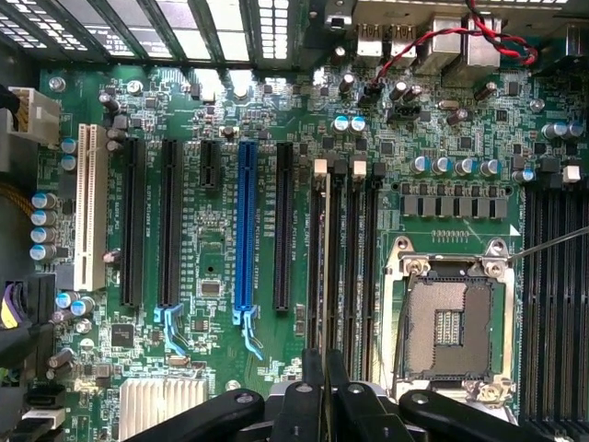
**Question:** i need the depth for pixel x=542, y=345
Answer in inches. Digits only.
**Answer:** 8.2

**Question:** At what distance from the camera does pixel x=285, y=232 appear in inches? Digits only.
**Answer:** 7.8

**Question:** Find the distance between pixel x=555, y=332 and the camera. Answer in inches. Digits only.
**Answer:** 8.2

